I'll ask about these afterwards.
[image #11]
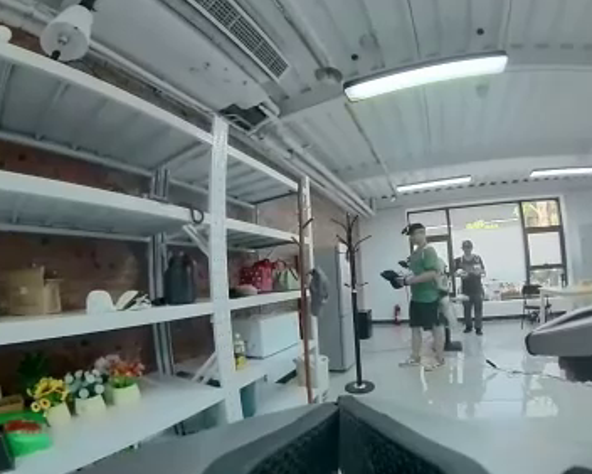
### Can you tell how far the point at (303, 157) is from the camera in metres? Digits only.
2.8

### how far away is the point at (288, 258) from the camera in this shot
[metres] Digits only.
3.0

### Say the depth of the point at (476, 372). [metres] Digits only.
2.0

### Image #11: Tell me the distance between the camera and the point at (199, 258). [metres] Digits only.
1.9

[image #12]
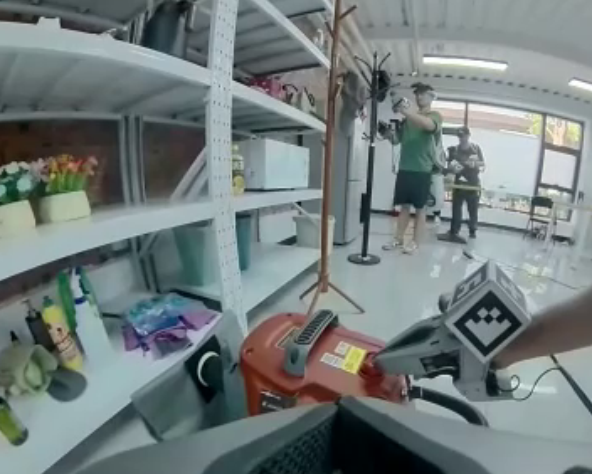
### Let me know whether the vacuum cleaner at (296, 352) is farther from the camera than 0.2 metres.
Yes

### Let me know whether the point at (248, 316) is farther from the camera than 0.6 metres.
Yes

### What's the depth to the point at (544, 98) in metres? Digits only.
3.4

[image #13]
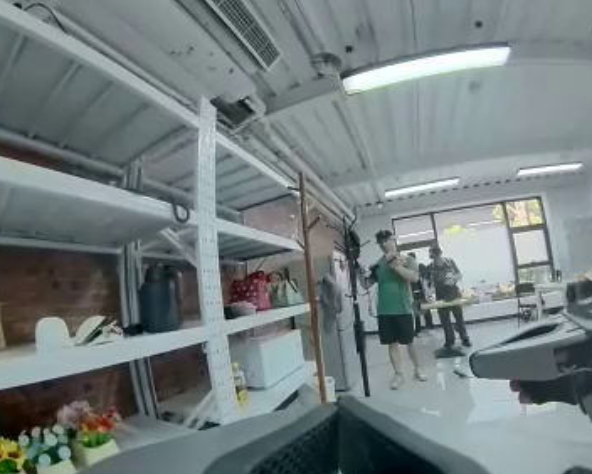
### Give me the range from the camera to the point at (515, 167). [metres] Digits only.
3.5

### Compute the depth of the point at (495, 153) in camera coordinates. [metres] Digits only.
3.0

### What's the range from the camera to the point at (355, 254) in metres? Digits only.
2.3

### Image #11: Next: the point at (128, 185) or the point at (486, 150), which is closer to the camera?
point at (128, 185)

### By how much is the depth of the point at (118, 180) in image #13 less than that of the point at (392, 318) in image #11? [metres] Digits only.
3.6

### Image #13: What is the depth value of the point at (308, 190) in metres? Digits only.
3.5

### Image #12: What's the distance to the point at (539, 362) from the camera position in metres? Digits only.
0.8

